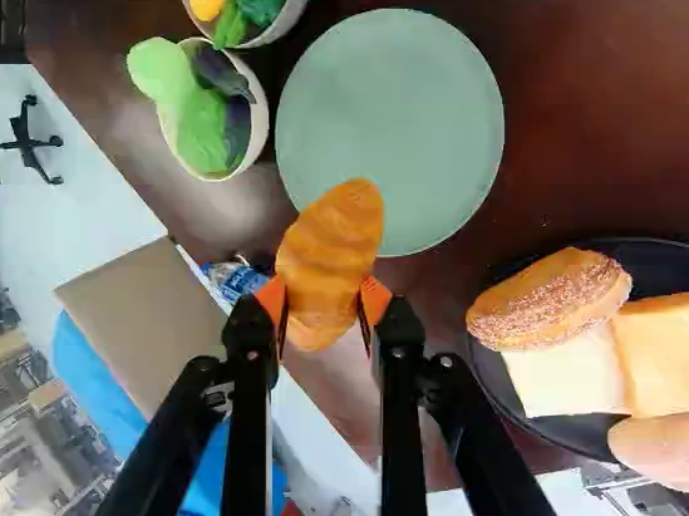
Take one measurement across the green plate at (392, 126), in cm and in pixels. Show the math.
Physical size: about 24.6 cm
Edge pixels: (294, 70), (491, 184)
Size in pixels = sqrt((491 - 294)^2 + (184 - 70)^2) = 228 px
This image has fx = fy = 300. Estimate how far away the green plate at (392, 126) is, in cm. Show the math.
Depth = focal length * physical size / size in pixels = 300 * 24.6 / 228 = 32.4 cm
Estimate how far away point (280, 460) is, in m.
2.06
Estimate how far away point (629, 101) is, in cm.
24.0
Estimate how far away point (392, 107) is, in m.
0.32
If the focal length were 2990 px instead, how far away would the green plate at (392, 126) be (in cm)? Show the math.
Depth = focal length * physical size / size in pixels = 2990 * 24.6 / 228 = 322.6 cm
